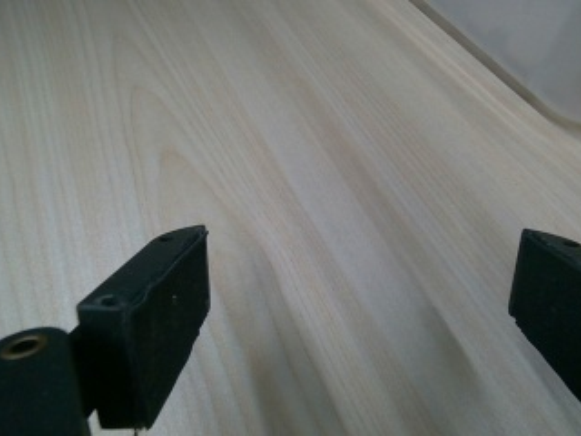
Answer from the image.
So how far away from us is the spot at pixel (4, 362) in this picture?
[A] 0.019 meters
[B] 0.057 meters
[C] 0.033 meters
[B] 0.057 meters
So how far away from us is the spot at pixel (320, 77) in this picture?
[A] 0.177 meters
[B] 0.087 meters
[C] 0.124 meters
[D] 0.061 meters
[A] 0.177 meters
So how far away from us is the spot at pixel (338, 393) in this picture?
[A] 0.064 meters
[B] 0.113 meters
[B] 0.113 meters
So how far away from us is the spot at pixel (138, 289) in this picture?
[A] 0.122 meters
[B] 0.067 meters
[B] 0.067 meters
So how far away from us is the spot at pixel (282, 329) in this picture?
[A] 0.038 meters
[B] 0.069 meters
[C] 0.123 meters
[C] 0.123 meters
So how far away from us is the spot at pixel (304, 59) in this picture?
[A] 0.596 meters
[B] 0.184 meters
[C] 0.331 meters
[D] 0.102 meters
[B] 0.184 meters
